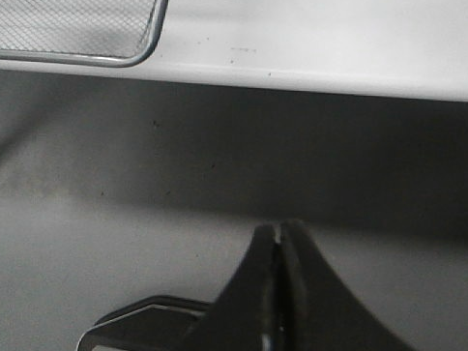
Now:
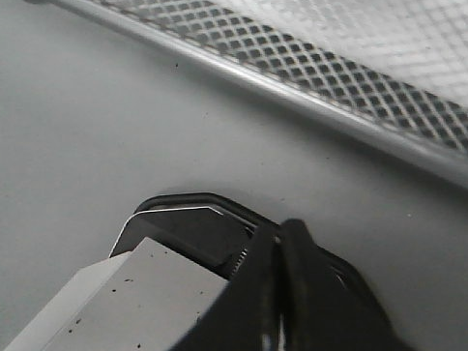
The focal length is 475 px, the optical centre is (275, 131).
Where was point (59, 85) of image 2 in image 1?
out of view
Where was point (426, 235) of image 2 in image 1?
[354, 269]
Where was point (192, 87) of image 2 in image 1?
[119, 208]
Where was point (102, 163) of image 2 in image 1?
[49, 306]
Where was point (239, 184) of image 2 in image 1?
[180, 281]
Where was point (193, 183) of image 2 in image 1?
[139, 295]
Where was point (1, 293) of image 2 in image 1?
out of view
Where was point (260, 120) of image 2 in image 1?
[185, 217]
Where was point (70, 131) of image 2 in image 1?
[13, 286]
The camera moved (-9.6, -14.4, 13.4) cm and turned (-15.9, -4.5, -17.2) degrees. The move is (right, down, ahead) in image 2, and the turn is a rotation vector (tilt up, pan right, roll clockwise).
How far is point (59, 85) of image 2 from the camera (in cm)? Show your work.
Match in image 1: out of view, so can't triangulate
Depth by eye ≈ 108.5 cm
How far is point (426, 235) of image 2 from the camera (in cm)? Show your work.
Match in image 1: (354, 269)
Lens distortion: small
Corrected for the turn = (354, 269) rotated by (15.9, 4.5, 17.2) degrees = (364, 158)
Parallax in y = 158 - 235 = -77 px
Pixels from centre = 158 - 131 = 27 px
Depth = (focal length × move down - pixels from centre × move ahead) / parallax = (475 × (-14.4) - 27 × 13.4) / (-77) = (-6840 - 361.8) / (-77) = -7201.8 / (-77) = 93.5 cm
